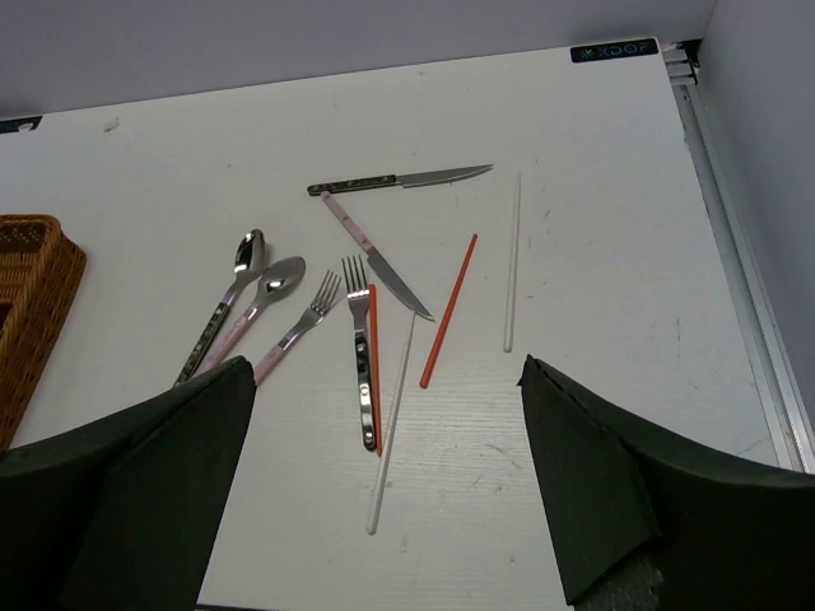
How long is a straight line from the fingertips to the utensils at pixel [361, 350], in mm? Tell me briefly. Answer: 370 millimetres, roughly.
